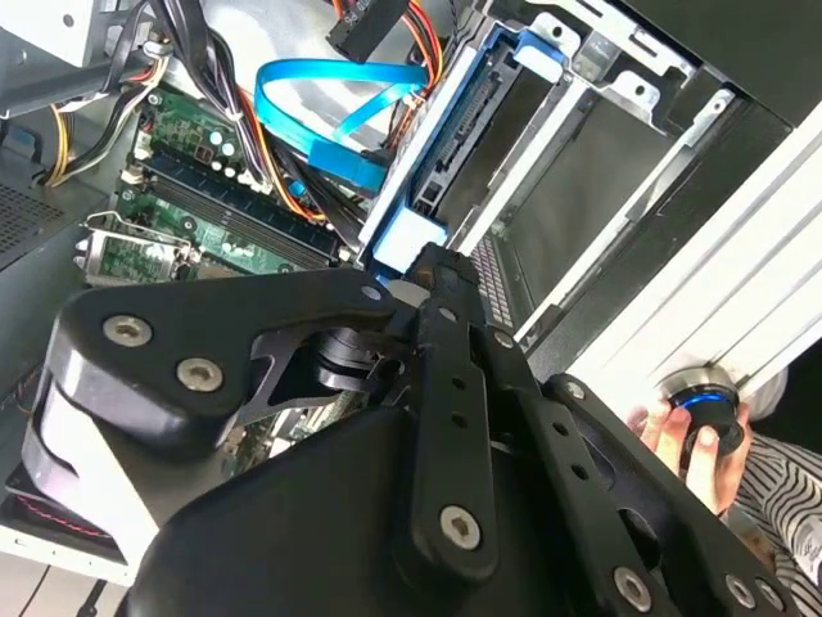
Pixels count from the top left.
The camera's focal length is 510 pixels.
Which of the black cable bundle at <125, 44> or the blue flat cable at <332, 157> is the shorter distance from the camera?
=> blue flat cable
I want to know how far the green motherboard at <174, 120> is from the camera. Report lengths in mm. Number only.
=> 323
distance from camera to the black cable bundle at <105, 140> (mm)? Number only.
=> 324
